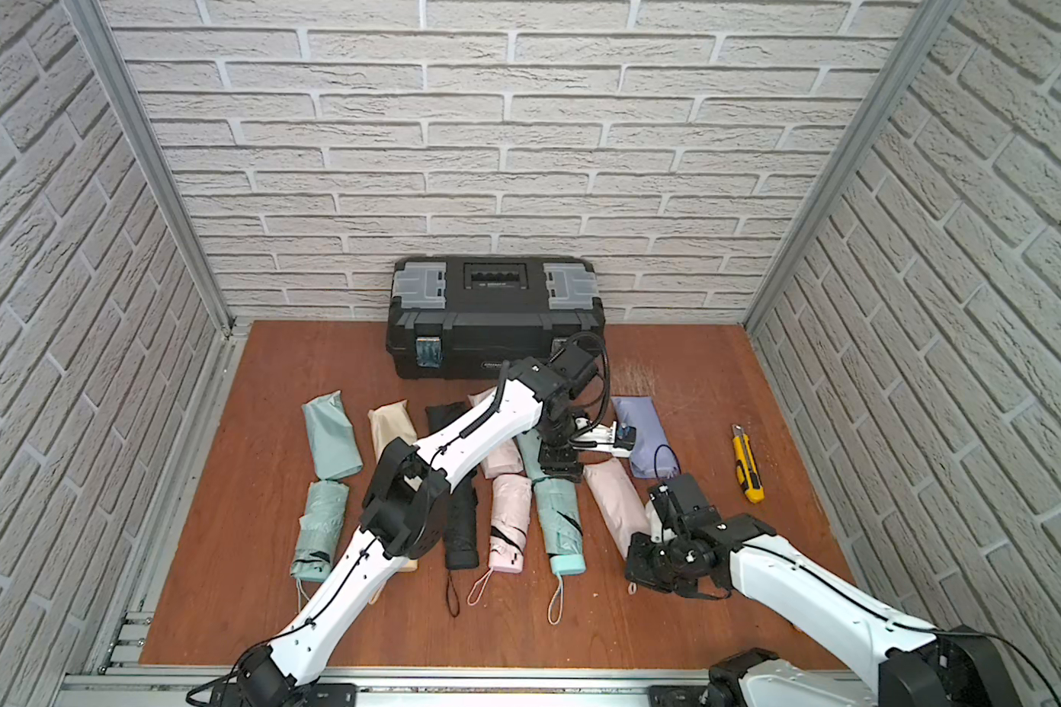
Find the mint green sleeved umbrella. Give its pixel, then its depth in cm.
(559, 522), 90.3 cm
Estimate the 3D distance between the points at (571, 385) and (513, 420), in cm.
13.8
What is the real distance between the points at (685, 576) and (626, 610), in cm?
16.8
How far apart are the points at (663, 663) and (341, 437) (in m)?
0.639
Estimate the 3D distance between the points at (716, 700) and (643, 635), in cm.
15.9
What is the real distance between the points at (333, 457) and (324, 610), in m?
0.381
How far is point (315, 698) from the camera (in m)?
0.769
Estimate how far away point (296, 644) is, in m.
0.654
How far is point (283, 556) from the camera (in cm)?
89.9
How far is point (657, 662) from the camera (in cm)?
80.6
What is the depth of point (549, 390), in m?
0.725
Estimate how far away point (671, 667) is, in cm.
80.2
